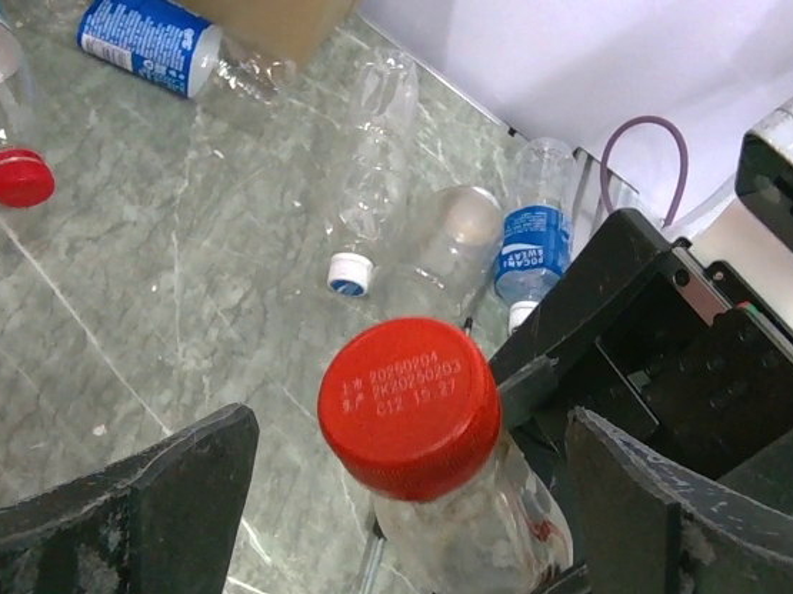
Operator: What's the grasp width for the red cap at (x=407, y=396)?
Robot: Around 1.5 inches across.
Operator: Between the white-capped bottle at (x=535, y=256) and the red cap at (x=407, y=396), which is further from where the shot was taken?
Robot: The white-capped bottle is more distant.
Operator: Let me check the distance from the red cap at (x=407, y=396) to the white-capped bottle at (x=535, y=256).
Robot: Somewhere around 15.9 inches.
